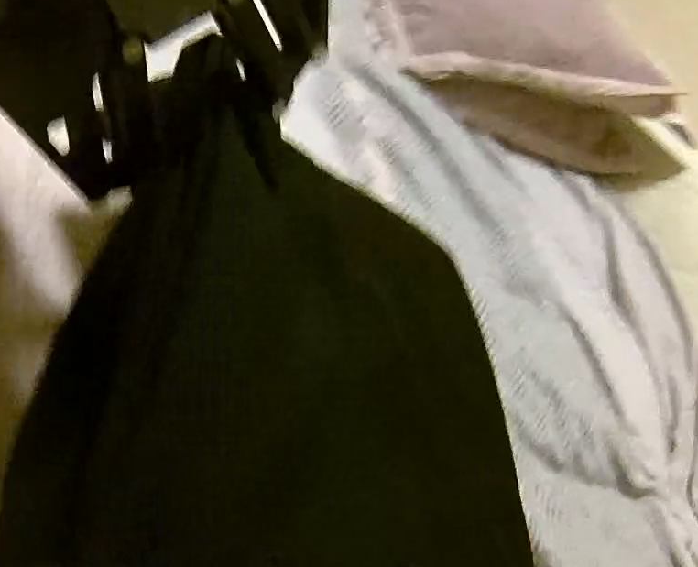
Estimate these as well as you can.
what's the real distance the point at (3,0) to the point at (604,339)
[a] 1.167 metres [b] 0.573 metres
[b]
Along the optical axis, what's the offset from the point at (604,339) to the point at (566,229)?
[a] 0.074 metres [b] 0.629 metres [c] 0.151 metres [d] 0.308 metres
[c]
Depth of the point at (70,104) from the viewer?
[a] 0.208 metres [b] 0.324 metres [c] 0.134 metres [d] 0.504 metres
[a]
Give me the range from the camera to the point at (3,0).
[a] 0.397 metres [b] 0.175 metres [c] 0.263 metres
[b]
